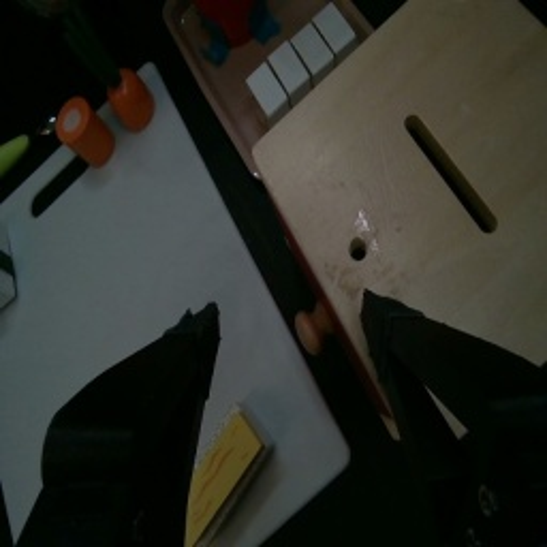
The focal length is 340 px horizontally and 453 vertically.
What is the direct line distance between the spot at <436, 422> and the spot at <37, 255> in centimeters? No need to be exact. 39
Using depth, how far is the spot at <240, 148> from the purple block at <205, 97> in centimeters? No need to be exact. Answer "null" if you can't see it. null
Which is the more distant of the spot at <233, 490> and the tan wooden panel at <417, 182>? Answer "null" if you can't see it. spot at <233, 490>
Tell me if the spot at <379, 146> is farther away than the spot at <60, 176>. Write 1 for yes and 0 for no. 0
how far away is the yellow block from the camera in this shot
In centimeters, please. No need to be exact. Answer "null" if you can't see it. 22
